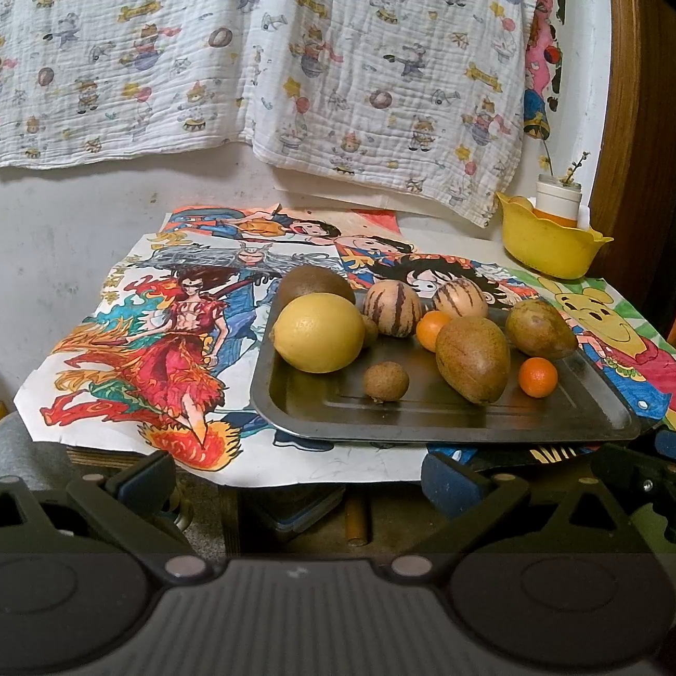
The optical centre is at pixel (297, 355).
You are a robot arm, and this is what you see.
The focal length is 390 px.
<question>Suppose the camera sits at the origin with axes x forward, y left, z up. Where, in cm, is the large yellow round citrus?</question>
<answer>24.8, -1.3, 1.8</answer>
